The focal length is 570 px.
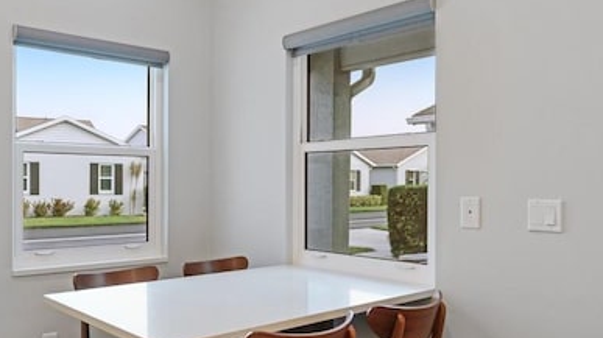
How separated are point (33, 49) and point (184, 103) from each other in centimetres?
96

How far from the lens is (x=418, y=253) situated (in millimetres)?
2717

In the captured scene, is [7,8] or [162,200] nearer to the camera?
[7,8]

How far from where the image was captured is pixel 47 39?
3030 mm

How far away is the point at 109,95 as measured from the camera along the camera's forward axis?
345 centimetres

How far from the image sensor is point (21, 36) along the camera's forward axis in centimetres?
295

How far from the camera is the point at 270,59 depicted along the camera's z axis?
3390 millimetres

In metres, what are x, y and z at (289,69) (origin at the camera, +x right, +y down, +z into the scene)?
(-0.08, -0.57, 3.29)

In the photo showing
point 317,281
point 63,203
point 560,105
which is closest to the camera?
point 560,105

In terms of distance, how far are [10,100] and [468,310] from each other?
2482 mm

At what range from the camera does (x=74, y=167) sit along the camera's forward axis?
3254 millimetres

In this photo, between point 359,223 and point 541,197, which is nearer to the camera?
point 541,197

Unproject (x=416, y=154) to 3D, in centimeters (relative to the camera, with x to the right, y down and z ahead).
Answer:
(54, -6, 276)

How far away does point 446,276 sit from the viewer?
8.31 feet

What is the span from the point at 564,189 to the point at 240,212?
1.93 meters

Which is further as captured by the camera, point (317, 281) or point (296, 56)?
point (296, 56)

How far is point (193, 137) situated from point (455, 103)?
181 centimetres

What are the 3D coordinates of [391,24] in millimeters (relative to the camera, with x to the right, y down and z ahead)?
(419, -680, 2762)

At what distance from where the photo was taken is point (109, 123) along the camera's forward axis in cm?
343

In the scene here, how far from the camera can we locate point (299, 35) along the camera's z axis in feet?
10.4

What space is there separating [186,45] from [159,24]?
22cm

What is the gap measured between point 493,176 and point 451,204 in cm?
22

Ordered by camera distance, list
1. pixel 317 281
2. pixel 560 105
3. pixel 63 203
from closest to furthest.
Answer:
pixel 560 105 < pixel 317 281 < pixel 63 203
